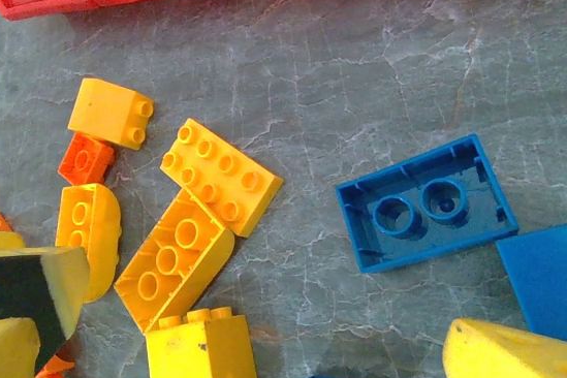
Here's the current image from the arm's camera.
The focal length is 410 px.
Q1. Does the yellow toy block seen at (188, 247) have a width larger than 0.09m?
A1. No

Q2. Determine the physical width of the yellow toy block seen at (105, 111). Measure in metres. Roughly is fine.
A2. 0.04m

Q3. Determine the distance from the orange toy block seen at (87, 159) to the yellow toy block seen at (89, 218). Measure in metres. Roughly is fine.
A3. 0.04m

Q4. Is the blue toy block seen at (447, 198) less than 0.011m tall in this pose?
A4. No

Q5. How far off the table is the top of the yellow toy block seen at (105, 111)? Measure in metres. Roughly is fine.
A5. 0.03m

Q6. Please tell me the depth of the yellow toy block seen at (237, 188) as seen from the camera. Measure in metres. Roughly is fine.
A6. 0.19m

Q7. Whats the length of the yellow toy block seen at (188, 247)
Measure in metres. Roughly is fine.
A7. 0.06m

